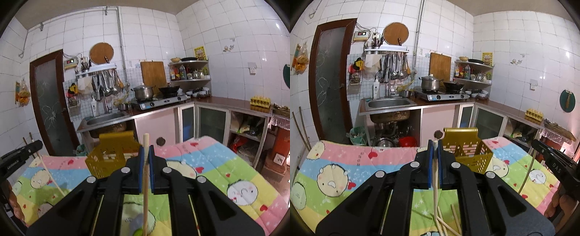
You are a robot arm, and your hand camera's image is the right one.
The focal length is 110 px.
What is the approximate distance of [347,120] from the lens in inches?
46.42

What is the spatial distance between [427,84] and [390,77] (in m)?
0.477

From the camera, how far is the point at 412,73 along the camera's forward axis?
1.472 meters

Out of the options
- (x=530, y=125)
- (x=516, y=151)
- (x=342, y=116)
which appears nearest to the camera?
(x=516, y=151)

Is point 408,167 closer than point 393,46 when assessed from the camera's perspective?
Yes

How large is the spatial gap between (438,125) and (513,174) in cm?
115.6

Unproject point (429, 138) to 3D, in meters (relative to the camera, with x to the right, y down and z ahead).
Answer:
(-0.077, 0.287, 1.414)

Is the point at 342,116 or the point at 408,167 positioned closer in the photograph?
the point at 408,167

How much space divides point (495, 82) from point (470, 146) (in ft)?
6.382

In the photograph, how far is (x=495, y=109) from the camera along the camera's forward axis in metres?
1.365

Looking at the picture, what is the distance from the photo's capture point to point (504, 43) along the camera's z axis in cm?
146.2

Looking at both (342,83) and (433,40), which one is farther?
(433,40)

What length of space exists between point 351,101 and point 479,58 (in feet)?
7.888

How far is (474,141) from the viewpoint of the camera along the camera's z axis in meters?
0.330

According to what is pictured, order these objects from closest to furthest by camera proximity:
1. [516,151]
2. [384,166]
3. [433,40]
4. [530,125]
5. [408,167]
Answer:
[408,167], [384,166], [516,151], [530,125], [433,40]

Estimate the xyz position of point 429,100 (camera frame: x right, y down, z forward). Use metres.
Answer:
(-0.067, -0.169, 1.227)

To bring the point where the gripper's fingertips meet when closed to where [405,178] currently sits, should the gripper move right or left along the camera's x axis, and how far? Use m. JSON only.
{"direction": "left", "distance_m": 0.018}

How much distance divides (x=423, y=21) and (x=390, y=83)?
44.69 inches

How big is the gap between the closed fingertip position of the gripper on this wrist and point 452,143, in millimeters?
201

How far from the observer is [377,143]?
44.82 inches

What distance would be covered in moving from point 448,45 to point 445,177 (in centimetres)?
209.1

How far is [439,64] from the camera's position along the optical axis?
67.33 inches

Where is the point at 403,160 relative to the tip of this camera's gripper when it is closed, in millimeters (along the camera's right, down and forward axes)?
(-114, 127, 238)

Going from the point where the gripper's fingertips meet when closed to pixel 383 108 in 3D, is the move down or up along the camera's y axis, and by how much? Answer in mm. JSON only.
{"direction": "up", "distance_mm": 100}

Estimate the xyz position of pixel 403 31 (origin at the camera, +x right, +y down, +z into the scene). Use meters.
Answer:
(-0.437, -1.169, 1.191)

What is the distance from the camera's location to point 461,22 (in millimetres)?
1673

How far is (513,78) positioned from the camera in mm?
1512
